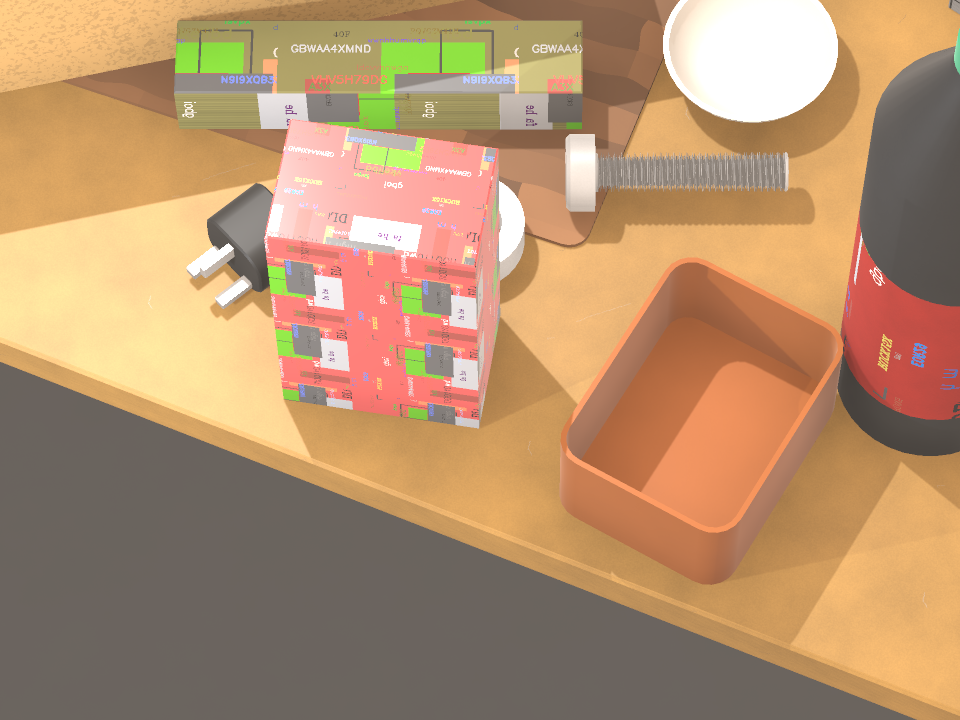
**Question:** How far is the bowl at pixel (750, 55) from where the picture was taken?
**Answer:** 2.01 m.

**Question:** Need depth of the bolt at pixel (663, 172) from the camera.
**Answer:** 1.96 m.

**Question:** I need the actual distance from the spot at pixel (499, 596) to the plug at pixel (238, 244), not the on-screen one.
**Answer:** 0.99 m.

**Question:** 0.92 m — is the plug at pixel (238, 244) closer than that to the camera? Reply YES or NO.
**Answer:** NO.

